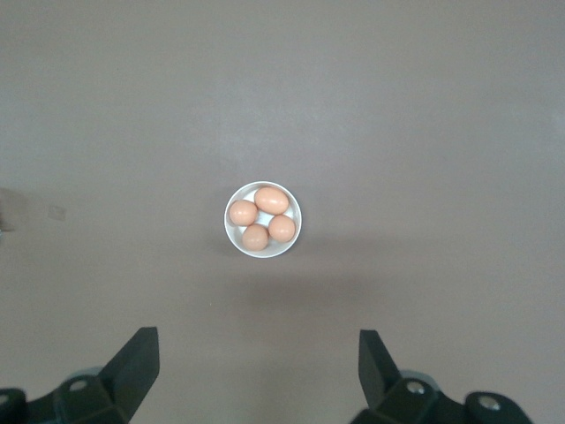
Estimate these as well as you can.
**How wide should I open the fingers to get around the white bowl at x=245, y=193?
[A] 4.8 inches
[B] 7.6 inches**
A

**How wide does the hand have to open to take the tan egg at x=281, y=225?
[A] 1.7 inches
[B] 3.7 inches**
A

**Let me check the distance from the tan egg at x=281, y=225 to the white bowl at x=245, y=193.
[A] 3.1 inches
[B] 6.4 inches
[C] 1.5 inches**
A

**depth of the tan egg at x=281, y=225
[A] 4.7 inches
[B] 20.9 inches
[C] 9.9 inches**
B

